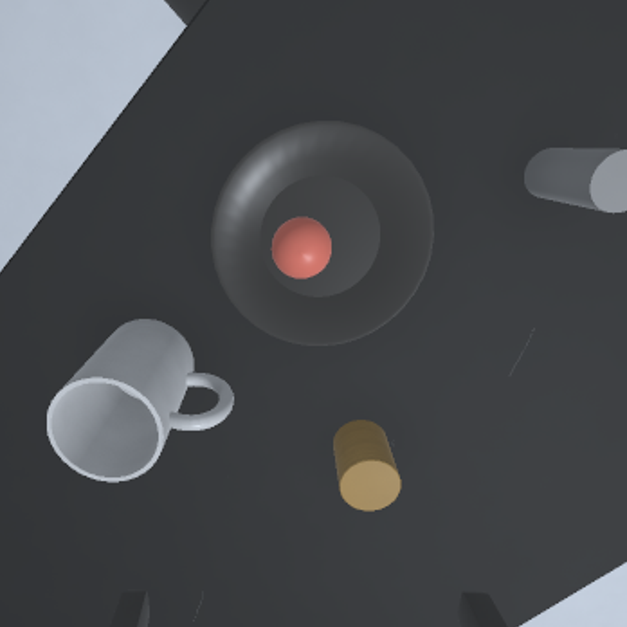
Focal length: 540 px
1. How much distance separates the camera from the ball seen at (301,247)? Answer in a sentence.
Looking through the camera, the ball seen at (301,247) is about 13.7 inches away.
2. Depth to the plate seen at (359,222), please. Answer in a sentence.
The plate seen at (359,222) is at a depth of 15.2 inches.
3. The mug seen at (118,418) closer than the spot at pixel (116,600)? Answer yes or no.
Yes.
4. I'd like the distance from the camera to the cylinder seen at (364,465). Answer in a sentence.
The distance between the lens and the cylinder seen at (364,465) is 14.8 inches.
5. How far from the camera would you say the spot at pixel (436,94) is? Answer in a sentence.
The spot at pixel (436,94) has a depth from the camera of 14.5 inches.
6. The spot at pixel (600,49) and the mug seen at (118,418): distance? Answer in a sentence.
The real-world distance between the spot at pixel (600,49) and the mug seen at (118,418) is approximately 15.4 inches.
7. How much is the distance from the plate seen at (359,222) to the cylinder seen at (364,465)? Answer in a sentence.
From the plate seen at (359,222) to the cylinder seen at (364,465) it is 6.6 inches.
8. For the log: distance between the spot at pixel (85,323) and the ball seen at (301,247)? Answer in a sentence.
distance from the spot at pixel (85,323) to the ball seen at (301,247) is roughly 7.1 inches
